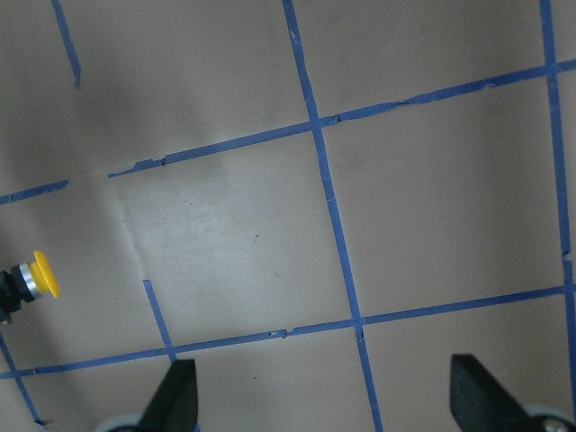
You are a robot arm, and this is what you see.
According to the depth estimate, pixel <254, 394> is 55.0 cm from the camera.
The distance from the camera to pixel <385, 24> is 41.1 cm.
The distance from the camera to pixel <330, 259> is 48.7 cm.
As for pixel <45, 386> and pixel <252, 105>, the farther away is pixel <45, 386>.
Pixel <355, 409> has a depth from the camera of 54.0 cm.
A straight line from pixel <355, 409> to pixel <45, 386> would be 43.2 cm long.
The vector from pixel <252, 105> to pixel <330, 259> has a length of 19.4 cm.
